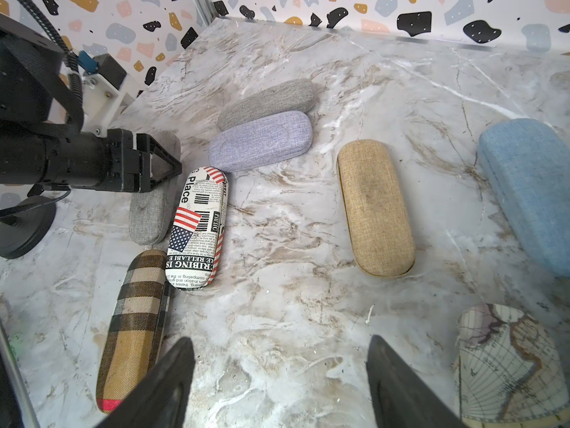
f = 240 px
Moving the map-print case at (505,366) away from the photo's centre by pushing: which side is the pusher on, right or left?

Left

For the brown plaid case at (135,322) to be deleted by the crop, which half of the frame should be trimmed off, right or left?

Left

